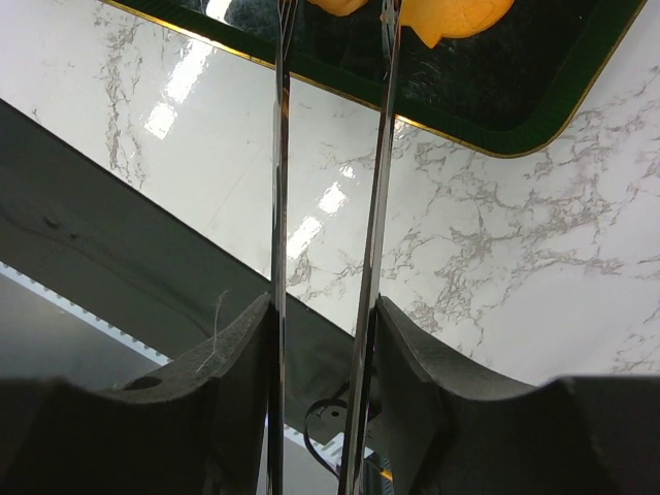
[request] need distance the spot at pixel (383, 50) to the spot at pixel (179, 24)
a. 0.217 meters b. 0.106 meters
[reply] b
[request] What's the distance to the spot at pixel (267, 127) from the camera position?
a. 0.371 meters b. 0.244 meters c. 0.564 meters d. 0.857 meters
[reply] b
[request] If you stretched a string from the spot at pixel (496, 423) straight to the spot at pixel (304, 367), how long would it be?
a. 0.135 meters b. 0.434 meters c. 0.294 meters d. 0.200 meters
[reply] c
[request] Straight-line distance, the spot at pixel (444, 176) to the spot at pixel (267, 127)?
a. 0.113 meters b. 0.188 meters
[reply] a
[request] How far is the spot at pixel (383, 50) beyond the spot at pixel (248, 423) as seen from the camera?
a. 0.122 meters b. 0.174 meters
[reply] a
